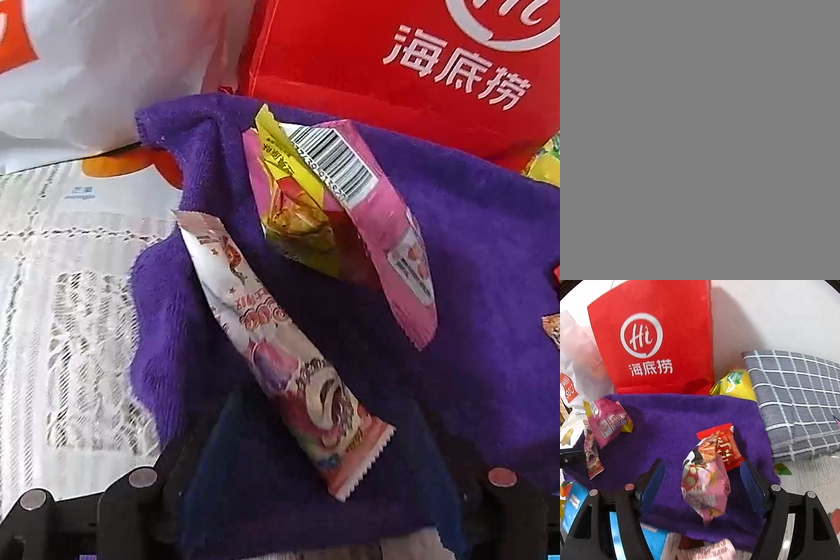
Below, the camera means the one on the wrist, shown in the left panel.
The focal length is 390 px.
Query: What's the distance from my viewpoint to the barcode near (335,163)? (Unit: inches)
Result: Approximately 5 inches
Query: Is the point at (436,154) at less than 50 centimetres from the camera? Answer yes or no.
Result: Yes
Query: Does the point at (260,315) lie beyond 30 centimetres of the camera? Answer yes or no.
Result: No
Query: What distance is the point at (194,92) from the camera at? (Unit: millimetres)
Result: Approximately 203 millimetres
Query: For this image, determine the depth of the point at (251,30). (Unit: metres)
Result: Approximately 0.22 metres
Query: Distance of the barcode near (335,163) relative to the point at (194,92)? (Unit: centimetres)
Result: Approximately 12 centimetres
